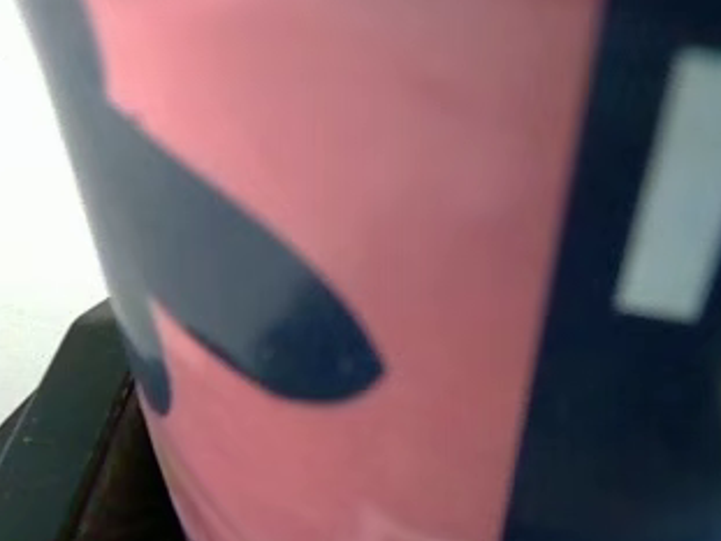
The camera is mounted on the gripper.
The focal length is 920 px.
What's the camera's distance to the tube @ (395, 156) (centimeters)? 4.0 cm
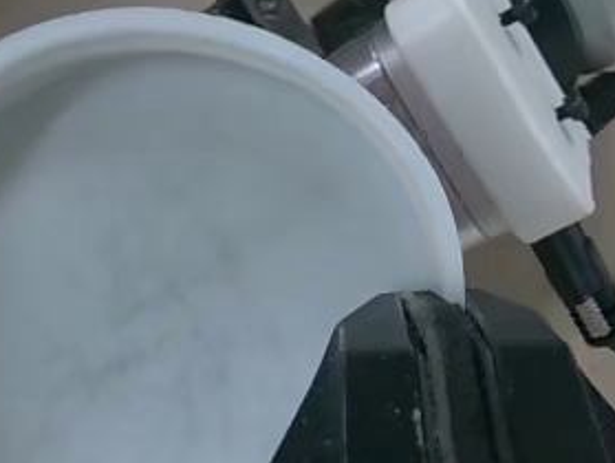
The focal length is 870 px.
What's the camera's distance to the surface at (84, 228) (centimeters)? 10.5 cm
